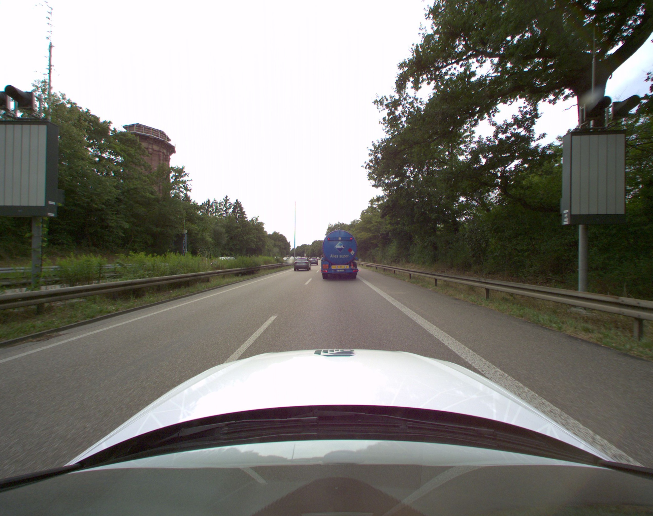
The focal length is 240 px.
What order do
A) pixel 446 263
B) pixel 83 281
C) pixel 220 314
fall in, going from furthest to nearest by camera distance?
pixel 446 263
pixel 83 281
pixel 220 314

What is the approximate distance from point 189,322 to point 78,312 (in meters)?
3.24

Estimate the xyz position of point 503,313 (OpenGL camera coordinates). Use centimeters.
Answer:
(455, -147, -645)

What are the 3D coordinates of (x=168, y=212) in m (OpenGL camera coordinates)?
(-21.78, 5.91, -32.75)

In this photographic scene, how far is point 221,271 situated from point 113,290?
289 inches

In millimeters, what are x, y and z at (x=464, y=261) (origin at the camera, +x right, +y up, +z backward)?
(8819, -301, -16198)

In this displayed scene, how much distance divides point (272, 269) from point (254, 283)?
47.4 feet

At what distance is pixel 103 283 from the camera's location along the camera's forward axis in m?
8.07

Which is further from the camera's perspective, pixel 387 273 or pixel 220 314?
pixel 387 273

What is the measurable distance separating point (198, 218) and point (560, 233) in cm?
4473

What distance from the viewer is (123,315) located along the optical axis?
7.06 m

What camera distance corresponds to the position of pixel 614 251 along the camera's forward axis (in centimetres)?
741

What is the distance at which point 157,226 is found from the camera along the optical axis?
3366 cm

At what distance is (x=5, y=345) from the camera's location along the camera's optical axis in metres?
4.55

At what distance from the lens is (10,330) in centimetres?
491

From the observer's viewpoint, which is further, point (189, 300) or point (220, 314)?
point (189, 300)

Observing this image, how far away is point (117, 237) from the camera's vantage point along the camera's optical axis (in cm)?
2959

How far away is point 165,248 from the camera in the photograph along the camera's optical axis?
111 ft

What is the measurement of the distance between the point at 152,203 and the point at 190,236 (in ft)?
41.9

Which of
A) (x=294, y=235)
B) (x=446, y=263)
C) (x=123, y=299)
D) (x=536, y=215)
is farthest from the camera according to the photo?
(x=294, y=235)

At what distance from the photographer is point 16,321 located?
543 centimetres

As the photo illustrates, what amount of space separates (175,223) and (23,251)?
610 inches

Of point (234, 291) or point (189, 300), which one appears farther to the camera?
point (234, 291)
